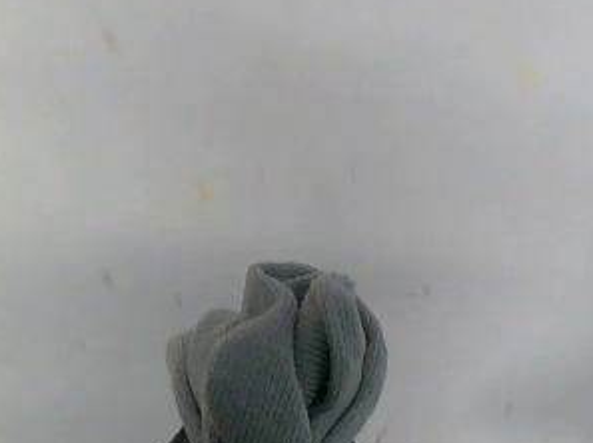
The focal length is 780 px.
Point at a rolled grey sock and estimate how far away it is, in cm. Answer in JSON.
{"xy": [276, 374], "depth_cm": 10.9}
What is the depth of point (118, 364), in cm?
26.0
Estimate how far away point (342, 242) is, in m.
0.287
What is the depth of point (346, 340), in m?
0.115
